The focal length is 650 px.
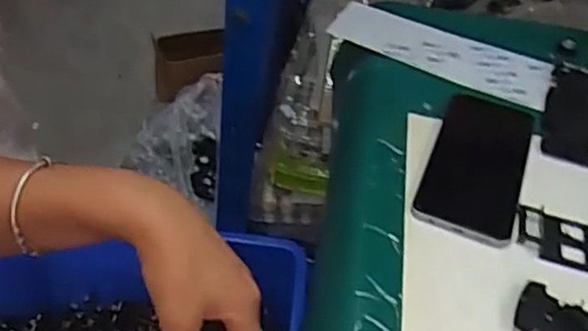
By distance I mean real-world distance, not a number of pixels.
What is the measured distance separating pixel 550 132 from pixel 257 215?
56.0 centimetres

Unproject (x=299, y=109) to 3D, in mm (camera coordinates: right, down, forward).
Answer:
(7, -80, 934)

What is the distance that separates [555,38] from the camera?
687 millimetres

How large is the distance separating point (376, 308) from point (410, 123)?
0.189m

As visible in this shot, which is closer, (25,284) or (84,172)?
(84,172)

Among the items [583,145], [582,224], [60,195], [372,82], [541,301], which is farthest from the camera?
[372,82]

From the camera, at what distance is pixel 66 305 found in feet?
3.768

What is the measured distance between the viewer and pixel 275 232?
1.063m

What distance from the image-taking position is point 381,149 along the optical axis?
556 mm

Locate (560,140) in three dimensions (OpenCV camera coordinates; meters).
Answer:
(0.229, -0.022, 0.581)

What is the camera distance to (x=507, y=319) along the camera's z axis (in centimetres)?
44.5

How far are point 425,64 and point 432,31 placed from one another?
0.061m

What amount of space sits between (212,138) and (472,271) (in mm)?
921

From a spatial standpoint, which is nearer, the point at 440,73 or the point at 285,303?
the point at 440,73

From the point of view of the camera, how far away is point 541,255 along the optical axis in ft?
1.609

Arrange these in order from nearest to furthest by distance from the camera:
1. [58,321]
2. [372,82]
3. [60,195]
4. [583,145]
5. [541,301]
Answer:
1. [60,195]
2. [541,301]
3. [583,145]
4. [372,82]
5. [58,321]

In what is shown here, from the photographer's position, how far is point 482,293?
455 mm

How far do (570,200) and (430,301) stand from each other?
0.518 feet

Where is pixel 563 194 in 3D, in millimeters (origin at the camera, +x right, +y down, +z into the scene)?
(211, 22, 530)

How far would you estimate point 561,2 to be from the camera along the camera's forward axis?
0.906 m

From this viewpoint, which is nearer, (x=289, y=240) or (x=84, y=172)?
(x=84, y=172)

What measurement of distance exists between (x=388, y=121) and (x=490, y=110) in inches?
3.71

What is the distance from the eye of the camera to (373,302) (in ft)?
1.471
